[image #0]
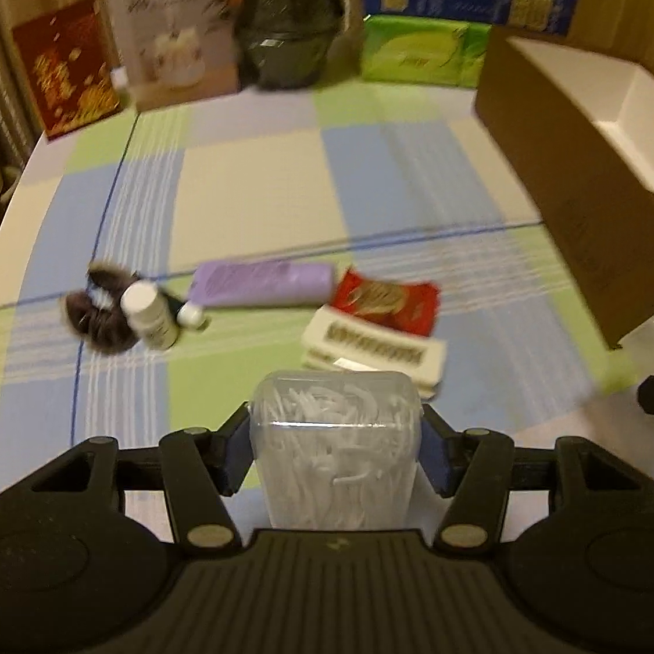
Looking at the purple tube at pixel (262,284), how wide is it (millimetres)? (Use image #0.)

33

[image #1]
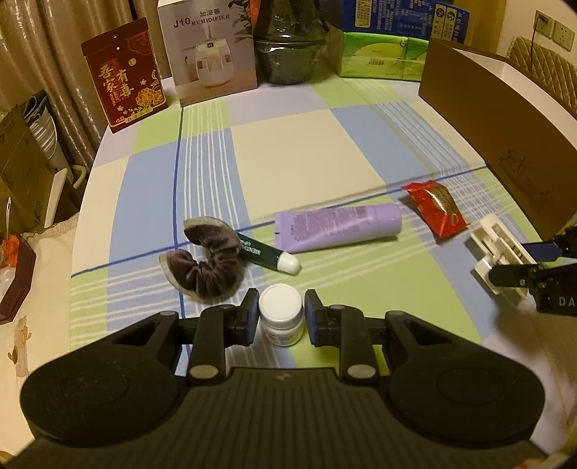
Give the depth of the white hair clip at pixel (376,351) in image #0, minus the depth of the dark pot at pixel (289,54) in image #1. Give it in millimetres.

-90

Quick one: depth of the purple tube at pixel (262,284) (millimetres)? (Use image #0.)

296

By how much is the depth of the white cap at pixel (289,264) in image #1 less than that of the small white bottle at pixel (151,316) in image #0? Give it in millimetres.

49

